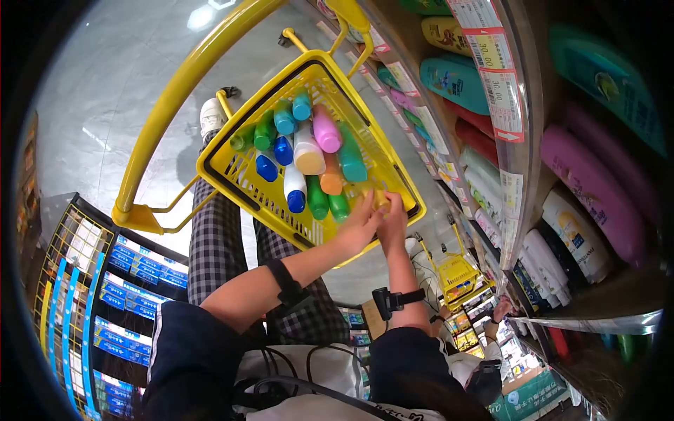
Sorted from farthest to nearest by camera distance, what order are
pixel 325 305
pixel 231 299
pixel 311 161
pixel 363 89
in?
pixel 363 89 → pixel 325 305 → pixel 311 161 → pixel 231 299

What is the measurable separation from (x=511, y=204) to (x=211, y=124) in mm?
857

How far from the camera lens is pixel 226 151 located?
361 millimetres

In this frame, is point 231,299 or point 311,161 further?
point 311,161

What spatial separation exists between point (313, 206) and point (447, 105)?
1.243 ft

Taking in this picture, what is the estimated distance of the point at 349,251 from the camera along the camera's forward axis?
1.056ft

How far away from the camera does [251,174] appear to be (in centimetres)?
41.9

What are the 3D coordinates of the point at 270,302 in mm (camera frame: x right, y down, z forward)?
(-99, 108, 256)

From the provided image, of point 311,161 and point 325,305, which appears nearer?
point 311,161

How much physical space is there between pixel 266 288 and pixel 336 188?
0.217 meters

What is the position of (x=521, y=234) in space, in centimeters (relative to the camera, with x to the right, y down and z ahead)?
(39.2, 3.1, 36.3)

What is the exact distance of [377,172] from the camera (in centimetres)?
61.2

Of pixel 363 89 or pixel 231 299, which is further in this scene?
pixel 363 89

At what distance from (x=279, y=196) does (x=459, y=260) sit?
1486mm

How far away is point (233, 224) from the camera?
1.465 ft

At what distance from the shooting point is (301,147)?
1.119 ft

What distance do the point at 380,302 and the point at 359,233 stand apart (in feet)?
0.583

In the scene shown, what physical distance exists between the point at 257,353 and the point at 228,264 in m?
0.179

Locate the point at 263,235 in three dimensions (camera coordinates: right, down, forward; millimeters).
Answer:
(-210, 38, 524)

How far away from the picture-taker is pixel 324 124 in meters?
0.352

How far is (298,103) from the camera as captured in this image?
0.325 metres

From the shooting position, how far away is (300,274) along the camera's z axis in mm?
288

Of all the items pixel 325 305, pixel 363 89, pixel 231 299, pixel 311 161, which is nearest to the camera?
pixel 231 299
